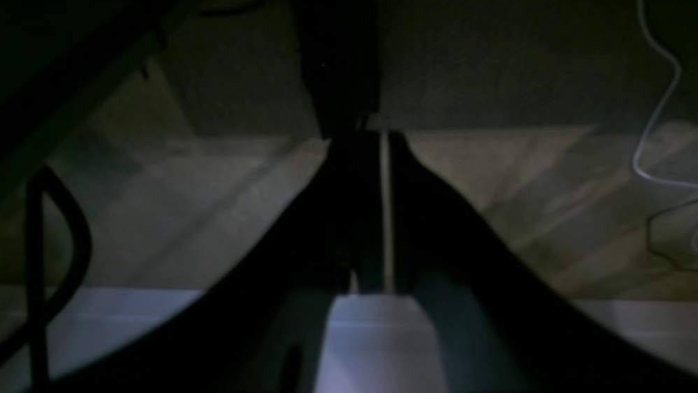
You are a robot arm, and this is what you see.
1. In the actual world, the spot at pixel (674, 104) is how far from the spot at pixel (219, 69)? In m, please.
I'd say 0.763 m.
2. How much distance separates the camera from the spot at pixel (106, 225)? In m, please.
Depth: 1.010 m.
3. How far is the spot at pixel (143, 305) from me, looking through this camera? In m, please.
1.248 m or so.
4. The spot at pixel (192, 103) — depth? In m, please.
Depth: 0.704 m.
